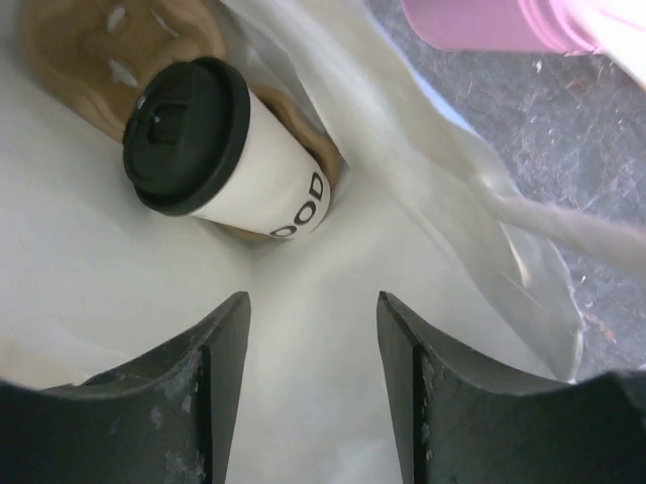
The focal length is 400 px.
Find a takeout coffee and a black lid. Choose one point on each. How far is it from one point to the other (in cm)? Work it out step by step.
Takeout coffee: at (209, 155), depth ≈ 19.4 cm
Black lid: at (187, 128), depth ≈ 18.5 cm
Difference across the image ≈ 1.4 cm
Depth difference = 19.4 - 18.5 = 0.9 cm
Total distance = √(difference across the image² + depth difference²) = √(1.4² + 0.9²) = 1.7 cm
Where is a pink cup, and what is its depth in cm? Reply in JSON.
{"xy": [503, 25], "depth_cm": 21.1}
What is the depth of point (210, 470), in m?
0.092
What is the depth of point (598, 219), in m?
0.435
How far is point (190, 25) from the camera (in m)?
0.240
